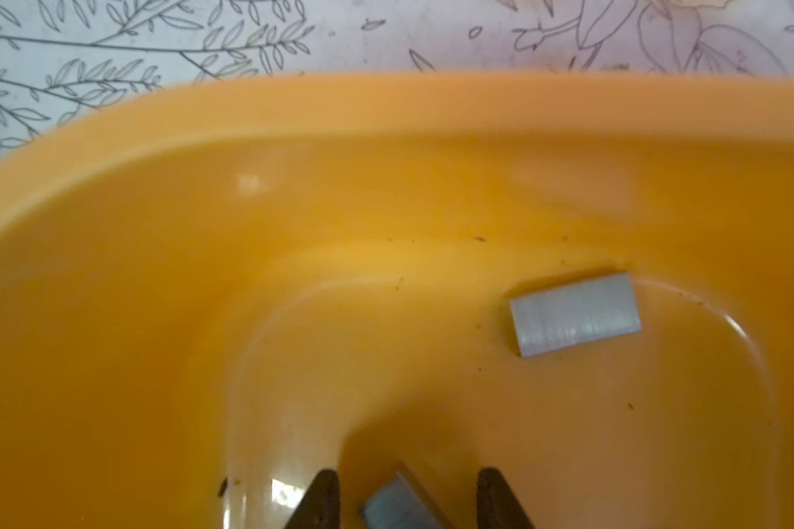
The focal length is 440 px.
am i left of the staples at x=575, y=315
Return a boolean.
True
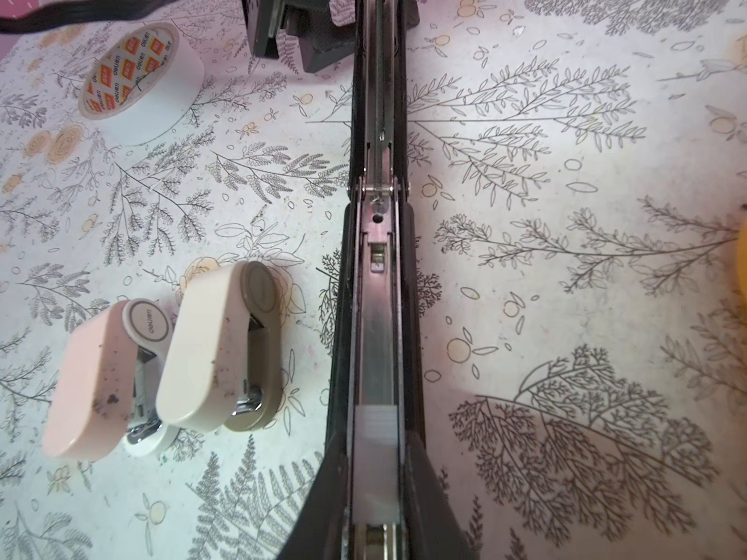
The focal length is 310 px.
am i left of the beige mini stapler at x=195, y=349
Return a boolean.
False
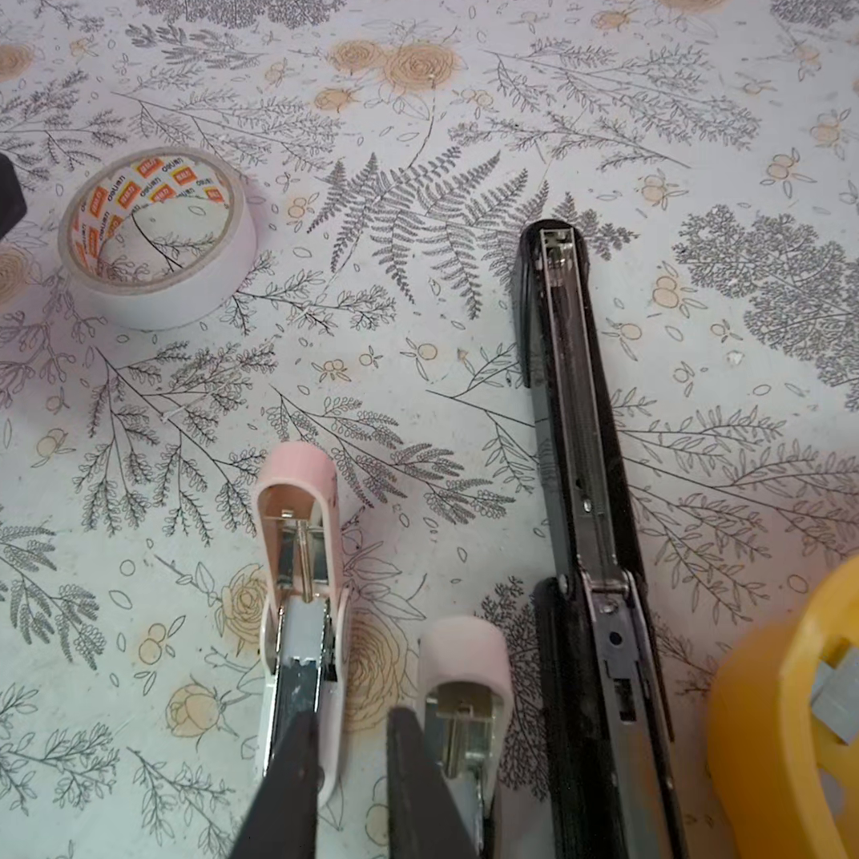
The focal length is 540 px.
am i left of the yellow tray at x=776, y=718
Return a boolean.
True
